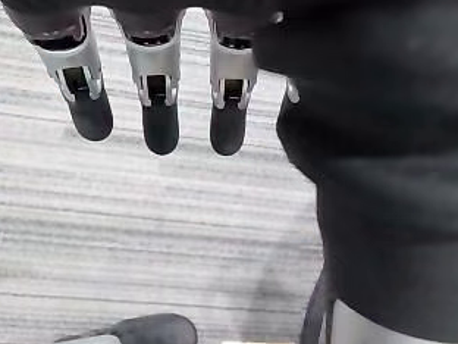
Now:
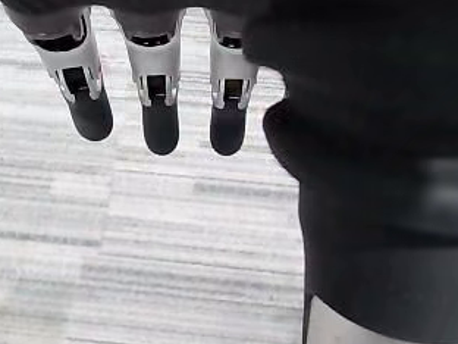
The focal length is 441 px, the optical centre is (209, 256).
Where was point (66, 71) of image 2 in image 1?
on the gripper
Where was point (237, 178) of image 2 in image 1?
hidden
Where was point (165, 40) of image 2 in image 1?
on the gripper
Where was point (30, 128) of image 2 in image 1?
out of view
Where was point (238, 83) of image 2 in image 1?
on the gripper
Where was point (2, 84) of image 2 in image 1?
out of view
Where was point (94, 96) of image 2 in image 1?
on the gripper
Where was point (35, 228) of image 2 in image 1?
out of view
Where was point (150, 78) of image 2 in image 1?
on the gripper
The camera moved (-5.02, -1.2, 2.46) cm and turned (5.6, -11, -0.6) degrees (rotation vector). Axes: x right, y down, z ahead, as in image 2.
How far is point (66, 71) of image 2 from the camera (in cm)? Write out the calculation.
Same point in image 1: it moves with the camera, so can't triangulate
Estimated depth ≈ 15.8 cm
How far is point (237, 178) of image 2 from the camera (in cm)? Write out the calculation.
Same point in image 1: hidden, so can't triangulate
Estimated depth ≈ 56.9 cm
